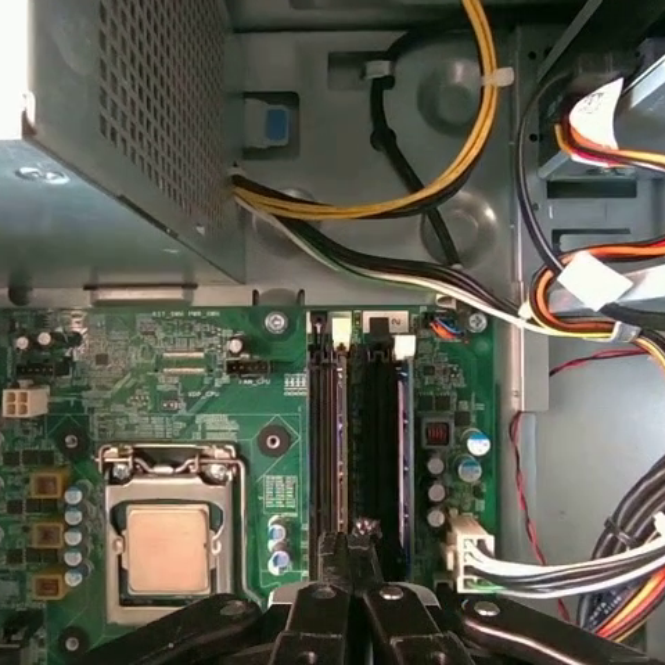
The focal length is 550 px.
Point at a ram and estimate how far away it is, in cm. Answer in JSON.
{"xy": [341, 444], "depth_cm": 18.2}
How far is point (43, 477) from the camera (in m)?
0.194
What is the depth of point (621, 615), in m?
0.147
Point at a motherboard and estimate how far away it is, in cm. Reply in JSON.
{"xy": [191, 395], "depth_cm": 20.1}
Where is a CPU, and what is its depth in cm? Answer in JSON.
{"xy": [165, 550], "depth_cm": 19.5}
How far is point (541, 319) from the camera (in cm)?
17.7
